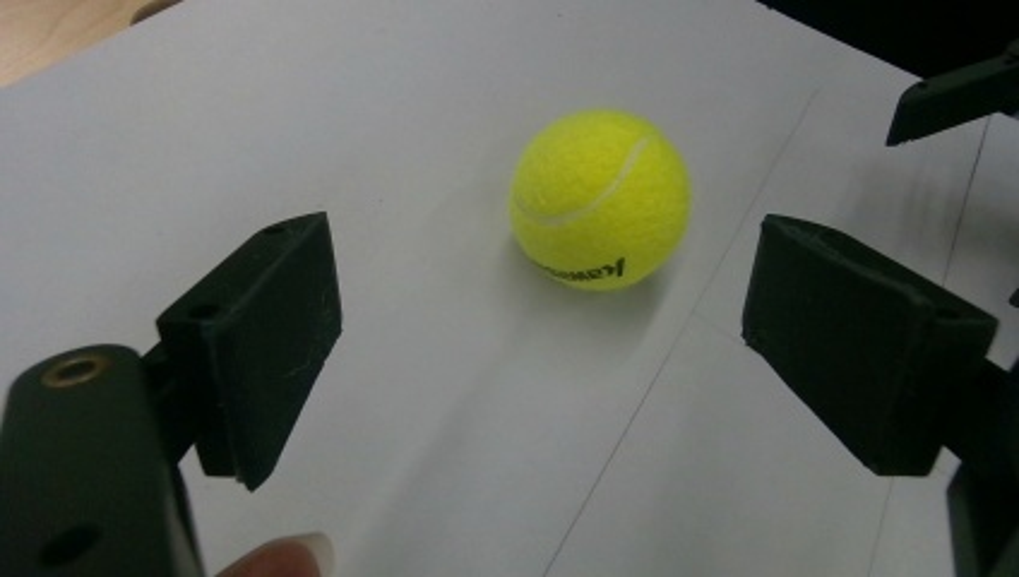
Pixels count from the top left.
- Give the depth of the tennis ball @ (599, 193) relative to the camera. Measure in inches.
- Roughly 6.6 inches
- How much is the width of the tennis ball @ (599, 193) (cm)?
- Roughly 6.2 centimetres
